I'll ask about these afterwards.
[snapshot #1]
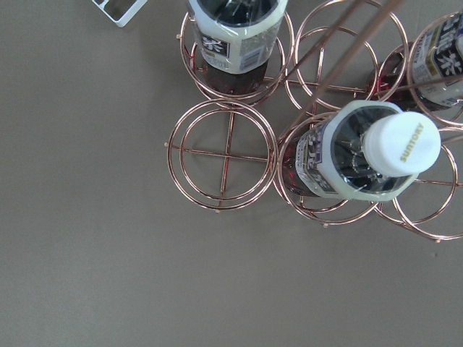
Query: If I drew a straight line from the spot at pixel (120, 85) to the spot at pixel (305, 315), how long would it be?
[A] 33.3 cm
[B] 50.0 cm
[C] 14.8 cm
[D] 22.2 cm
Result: [A]
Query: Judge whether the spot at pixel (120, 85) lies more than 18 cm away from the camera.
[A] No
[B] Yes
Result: [B]
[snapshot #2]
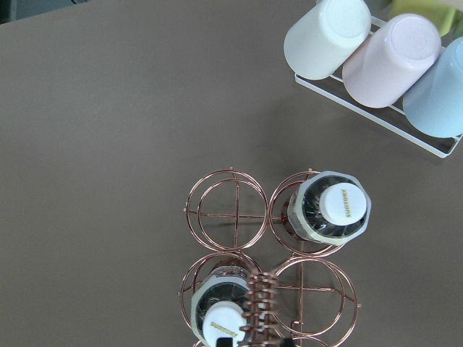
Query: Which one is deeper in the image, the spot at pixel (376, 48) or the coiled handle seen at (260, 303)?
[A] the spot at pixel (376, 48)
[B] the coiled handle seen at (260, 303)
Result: [A]
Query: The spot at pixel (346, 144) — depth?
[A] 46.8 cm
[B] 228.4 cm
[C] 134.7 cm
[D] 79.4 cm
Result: [A]
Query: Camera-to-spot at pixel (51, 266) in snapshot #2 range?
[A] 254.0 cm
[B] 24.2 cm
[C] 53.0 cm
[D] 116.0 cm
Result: [C]
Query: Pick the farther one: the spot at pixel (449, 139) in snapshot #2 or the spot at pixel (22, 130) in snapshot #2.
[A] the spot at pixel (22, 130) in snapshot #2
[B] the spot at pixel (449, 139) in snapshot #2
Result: [A]
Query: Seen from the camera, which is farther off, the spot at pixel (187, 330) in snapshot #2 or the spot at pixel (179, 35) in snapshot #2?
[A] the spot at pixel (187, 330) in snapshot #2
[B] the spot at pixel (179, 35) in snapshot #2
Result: [B]
